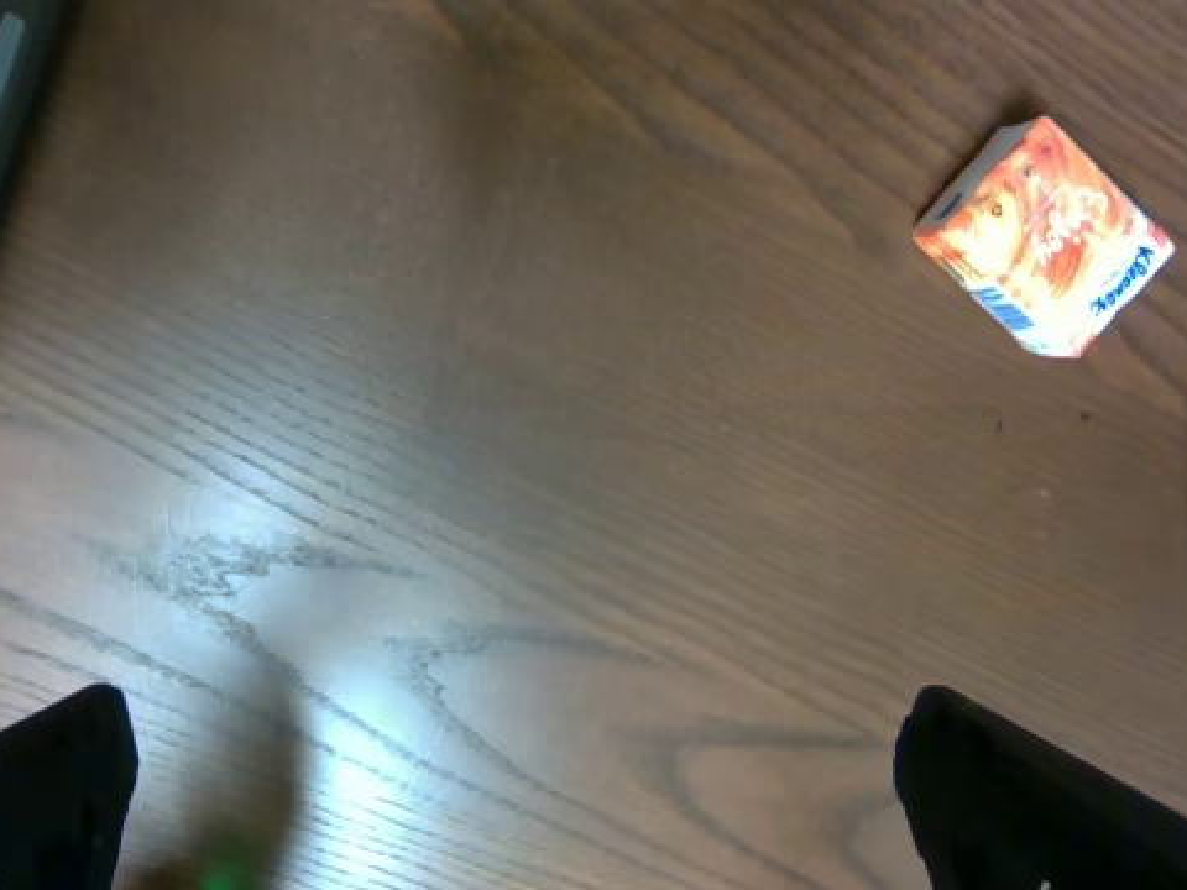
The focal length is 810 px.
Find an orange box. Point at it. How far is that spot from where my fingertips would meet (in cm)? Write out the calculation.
Where the fingertips would meet: pixel (505, 730), depth ≈ 9.5 cm
Orange box: pixel (1037, 233), depth ≈ 27.9 cm
Forward = object depth - fingertip depth = 27.9 - 9.5 = 18.4 cm
Right of the fingertips ≈ 18.5 cm
Down from the fingertips ≈ -10.8 cm
Straight-line distance = √(forward² + right² + down²) = √(18.4² + 18.5² + (-10.8)²) = 28.2 cm
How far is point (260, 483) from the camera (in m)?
0.29
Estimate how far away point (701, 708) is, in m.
0.34
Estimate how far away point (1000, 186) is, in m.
0.28
